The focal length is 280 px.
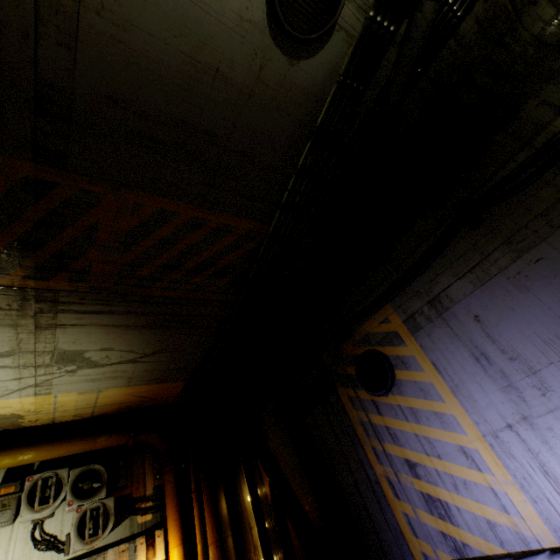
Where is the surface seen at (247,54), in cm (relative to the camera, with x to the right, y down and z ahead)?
(-35, -239, 297)

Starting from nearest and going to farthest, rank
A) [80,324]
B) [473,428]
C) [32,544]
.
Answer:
[473,428]
[80,324]
[32,544]

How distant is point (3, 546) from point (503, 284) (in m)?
11.0

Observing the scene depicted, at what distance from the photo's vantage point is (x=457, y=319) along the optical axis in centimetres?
421

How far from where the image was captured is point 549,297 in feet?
11.2

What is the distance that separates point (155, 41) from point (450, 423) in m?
5.92

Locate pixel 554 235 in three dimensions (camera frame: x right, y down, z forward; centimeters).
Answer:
(337, -54, 344)

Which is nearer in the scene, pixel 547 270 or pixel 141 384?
pixel 547 270

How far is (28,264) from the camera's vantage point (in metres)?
3.94

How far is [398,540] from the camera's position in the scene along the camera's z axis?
179 inches

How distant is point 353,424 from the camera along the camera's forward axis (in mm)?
5504

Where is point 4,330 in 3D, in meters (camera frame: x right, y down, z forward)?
(-4.60, 0.84, 4.68)

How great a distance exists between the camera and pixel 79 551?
6594 millimetres

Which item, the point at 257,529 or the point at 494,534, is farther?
the point at 257,529

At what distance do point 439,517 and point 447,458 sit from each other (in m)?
0.87

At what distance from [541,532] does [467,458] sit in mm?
890

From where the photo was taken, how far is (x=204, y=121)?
3.31 m

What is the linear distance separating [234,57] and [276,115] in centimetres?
79

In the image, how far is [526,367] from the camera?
3.51m

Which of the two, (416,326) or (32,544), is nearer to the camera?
(416,326)

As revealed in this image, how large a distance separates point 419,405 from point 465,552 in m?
1.85

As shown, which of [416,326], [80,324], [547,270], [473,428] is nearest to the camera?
[547,270]

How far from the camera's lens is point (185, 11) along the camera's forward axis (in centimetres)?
258
